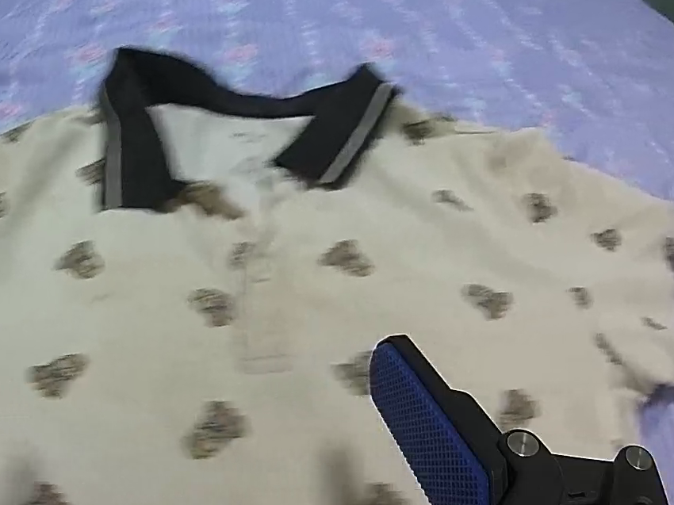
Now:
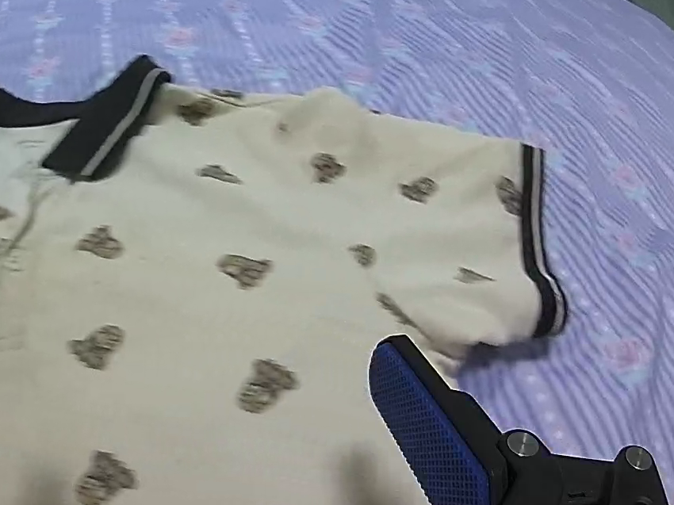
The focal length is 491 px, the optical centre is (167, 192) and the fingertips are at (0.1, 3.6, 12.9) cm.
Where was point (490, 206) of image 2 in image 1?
[658, 262]
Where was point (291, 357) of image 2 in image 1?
[534, 388]
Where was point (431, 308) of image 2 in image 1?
[637, 350]
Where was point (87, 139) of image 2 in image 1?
[323, 143]
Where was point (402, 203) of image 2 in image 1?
[598, 251]
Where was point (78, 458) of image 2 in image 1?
[353, 491]
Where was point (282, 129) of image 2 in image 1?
[498, 163]
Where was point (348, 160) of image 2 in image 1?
[557, 204]
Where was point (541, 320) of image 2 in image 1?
out of view
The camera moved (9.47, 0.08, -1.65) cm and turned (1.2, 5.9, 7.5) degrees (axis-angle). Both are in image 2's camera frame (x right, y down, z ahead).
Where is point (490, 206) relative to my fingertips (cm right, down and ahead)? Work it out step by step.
Match in image 1: (658, 262)
Lens distortion: too large to triangulate
Estimated depth ≈ 20.4 cm
Right of the camera ≈ 16.0 cm
Down from the camera ≈ 0.7 cm
From the fingertips = (right, down, depth) - fingertips = (16.0, 0.7, 20.4) - (0.1, 3.6, 12.9) = (15.9, -2.9, 7.5) cm
If I closed now, would that point be between the fingertips? no
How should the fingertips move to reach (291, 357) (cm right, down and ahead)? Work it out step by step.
Match in image 1: (534, 388)
Lens distortion: too large to triangulate
Estimated depth ≈ 17.6 cm
Right of the camera ≈ 4.8 cm
Down from the camera ≈ 6.3 cm
From the fingertips = (right, down, depth) - fingertips = (4.8, 6.3, 17.6) - (0.1, 3.6, 12.9) = (4.7, 2.7, 4.7) cm
If I closed now, would that point be between the fingertips? no
